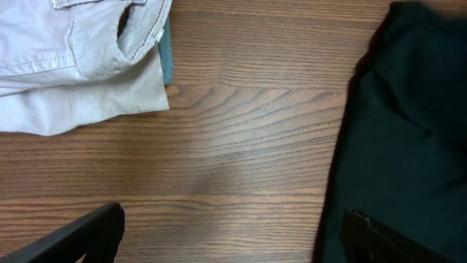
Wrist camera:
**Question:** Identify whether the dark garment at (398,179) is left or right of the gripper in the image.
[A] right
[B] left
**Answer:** A

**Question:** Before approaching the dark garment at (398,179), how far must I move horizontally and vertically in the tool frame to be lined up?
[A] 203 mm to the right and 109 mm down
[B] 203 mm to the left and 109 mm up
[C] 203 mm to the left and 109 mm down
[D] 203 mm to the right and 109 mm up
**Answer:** A

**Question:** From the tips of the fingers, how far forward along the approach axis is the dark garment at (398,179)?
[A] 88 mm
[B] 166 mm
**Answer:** B

